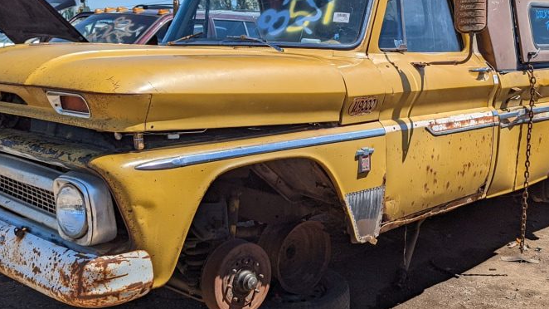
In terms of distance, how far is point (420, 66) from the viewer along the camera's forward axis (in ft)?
10.6

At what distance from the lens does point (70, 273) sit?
223 cm

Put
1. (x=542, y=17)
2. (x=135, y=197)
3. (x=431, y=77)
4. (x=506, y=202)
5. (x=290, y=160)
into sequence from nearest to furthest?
(x=135, y=197)
(x=290, y=160)
(x=431, y=77)
(x=542, y=17)
(x=506, y=202)

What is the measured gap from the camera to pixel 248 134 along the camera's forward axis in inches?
101

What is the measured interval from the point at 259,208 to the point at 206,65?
86 cm

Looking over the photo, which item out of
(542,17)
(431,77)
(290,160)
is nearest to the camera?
(290,160)

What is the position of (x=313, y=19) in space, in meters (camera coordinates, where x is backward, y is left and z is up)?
(-3.21, -0.21, 0.72)

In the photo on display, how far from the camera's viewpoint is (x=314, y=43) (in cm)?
314

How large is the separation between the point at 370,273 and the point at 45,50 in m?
2.54

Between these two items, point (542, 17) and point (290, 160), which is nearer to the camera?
point (290, 160)

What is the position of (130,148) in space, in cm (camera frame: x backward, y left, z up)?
(-227, 54, 2)

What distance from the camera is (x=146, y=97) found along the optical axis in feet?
7.07

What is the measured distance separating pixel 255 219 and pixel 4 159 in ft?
3.89

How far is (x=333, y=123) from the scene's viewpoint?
9.32ft

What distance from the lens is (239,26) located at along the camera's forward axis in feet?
11.7

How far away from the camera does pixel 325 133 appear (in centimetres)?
276

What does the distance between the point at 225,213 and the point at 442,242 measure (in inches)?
104

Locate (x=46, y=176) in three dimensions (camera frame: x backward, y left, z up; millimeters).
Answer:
(-2492, 927, -88)

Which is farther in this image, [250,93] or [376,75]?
[376,75]

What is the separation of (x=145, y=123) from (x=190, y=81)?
9.3 inches

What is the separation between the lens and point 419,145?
3188 millimetres

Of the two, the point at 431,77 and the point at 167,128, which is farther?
the point at 431,77

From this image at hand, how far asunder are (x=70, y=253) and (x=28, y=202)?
53 centimetres
